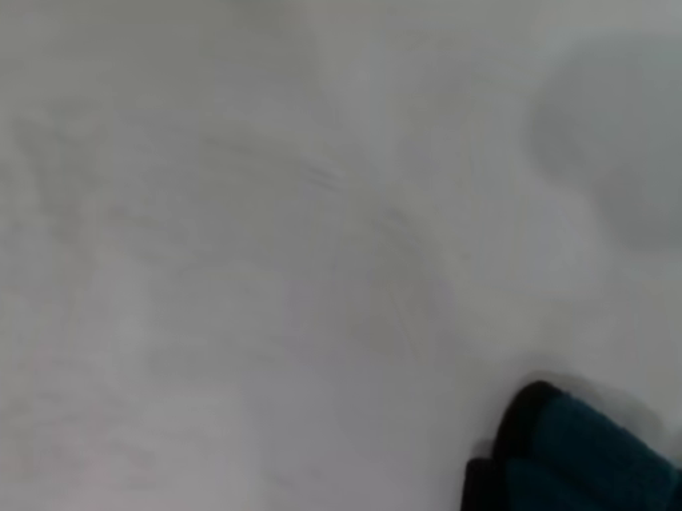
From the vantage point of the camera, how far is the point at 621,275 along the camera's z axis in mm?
225

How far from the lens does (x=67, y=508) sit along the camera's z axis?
21.8cm

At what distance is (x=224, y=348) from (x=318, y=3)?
0.10m

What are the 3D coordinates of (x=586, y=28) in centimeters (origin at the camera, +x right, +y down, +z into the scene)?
(7.0, -6.5, 23.1)

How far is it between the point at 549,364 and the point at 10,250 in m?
0.15

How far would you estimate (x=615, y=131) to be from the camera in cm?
22.8

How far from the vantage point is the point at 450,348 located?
8.73 inches

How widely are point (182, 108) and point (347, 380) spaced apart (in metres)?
0.09

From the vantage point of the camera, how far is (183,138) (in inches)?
8.92

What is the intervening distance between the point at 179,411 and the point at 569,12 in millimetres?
156

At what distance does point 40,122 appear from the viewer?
22.7 centimetres

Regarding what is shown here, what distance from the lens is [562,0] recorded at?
0.758 feet

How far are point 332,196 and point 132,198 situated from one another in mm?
55

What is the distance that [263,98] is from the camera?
0.748 feet

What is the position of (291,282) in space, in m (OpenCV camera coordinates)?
(-0.014, 0.007, 0.224)

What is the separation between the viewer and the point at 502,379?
0.726 ft

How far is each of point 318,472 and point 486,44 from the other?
0.422 feet

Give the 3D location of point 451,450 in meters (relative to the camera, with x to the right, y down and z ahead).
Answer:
(0.030, 0.053, 0.219)
